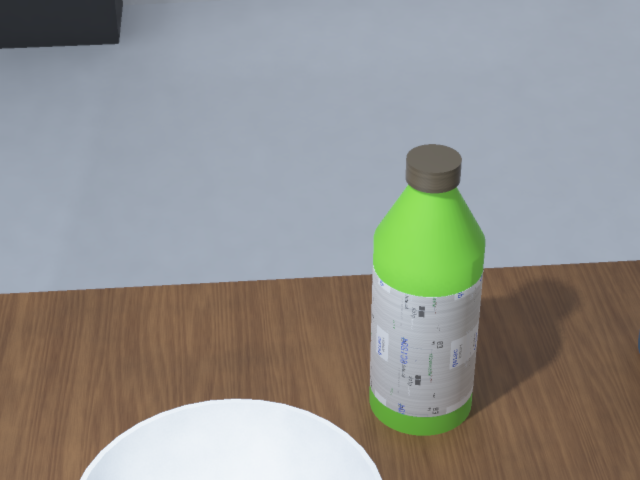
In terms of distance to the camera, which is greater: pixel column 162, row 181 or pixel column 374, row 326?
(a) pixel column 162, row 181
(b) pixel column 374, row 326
a
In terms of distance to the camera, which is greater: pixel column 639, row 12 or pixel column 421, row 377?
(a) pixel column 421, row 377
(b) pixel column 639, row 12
b
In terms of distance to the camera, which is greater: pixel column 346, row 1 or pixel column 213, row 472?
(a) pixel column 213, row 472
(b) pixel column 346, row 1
b
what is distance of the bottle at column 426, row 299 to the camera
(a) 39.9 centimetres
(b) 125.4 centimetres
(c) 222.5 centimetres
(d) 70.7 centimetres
d
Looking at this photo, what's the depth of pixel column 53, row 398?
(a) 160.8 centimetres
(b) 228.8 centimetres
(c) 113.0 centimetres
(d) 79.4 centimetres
d
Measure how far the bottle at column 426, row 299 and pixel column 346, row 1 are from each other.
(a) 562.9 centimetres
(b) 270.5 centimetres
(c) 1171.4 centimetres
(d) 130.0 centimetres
b
